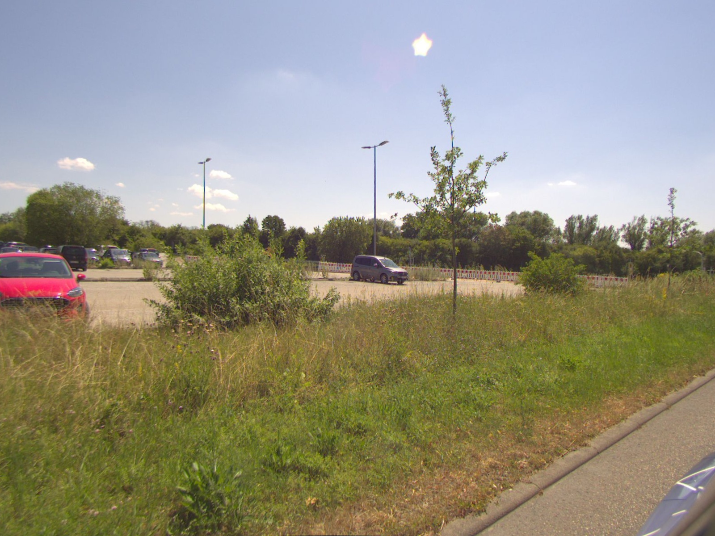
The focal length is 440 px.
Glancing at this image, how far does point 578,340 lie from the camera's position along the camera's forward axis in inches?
319

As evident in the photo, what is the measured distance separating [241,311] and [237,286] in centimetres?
78

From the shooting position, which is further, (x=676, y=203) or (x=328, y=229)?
(x=328, y=229)

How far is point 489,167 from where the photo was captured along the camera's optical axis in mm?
8719

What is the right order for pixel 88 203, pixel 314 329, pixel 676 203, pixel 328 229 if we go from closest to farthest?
pixel 314 329
pixel 676 203
pixel 88 203
pixel 328 229

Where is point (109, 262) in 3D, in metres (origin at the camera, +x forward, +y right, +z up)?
(36.41, -20.95, 0.43)

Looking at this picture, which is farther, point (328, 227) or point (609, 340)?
point (328, 227)

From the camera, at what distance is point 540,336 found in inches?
310

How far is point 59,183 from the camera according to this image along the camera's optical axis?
4954cm

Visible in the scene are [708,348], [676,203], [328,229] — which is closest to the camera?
[708,348]

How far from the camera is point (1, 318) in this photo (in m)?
6.62

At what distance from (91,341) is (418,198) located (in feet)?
21.1

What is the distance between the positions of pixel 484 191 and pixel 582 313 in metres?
3.75

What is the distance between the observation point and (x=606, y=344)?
7.54 metres

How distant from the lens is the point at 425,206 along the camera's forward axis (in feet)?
29.0

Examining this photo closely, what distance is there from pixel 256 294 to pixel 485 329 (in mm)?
4338

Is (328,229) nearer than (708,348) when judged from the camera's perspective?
No

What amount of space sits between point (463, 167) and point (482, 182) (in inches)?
21.8

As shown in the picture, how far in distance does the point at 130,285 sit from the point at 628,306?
18.0 m

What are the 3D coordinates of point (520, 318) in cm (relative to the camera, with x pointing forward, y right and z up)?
(990, 355, -106)

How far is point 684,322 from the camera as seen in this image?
35.5 ft

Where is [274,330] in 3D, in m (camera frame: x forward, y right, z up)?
(7.37, -1.39, -1.01)

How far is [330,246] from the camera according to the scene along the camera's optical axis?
61712 millimetres
